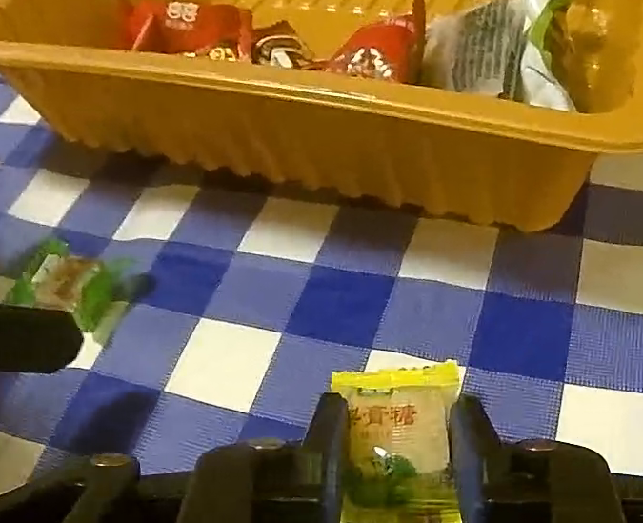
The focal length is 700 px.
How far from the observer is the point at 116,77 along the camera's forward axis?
8.88 inches

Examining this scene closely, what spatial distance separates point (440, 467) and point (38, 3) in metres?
0.263

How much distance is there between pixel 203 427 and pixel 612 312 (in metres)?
0.122

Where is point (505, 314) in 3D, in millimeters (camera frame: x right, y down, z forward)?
(53, 16, 202)

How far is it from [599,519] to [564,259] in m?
0.151

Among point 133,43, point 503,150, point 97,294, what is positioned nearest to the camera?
point 503,150

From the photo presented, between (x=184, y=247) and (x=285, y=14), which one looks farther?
(x=285, y=14)

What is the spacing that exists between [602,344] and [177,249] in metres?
0.140

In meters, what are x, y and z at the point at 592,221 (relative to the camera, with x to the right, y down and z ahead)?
(0.088, -0.013, 0.221)

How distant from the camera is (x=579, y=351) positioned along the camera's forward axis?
189 millimetres

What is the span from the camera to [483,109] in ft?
0.549

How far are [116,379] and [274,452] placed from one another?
12.1 centimetres

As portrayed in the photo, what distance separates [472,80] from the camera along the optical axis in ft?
0.746

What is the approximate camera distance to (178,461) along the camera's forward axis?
0.606 feet

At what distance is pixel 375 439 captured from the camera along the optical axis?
0.133 meters

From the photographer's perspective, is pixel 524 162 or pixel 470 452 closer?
pixel 470 452

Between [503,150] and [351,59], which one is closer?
[503,150]

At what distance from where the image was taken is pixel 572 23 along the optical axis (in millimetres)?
303

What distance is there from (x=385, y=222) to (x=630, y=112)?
0.313ft

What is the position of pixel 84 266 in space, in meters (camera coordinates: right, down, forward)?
(-0.078, 0.002, 0.224)

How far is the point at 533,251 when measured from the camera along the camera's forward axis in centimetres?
21.7

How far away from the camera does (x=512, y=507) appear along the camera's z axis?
0.087 m

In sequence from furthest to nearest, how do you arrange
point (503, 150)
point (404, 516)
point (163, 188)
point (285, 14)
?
point (285, 14), point (163, 188), point (503, 150), point (404, 516)
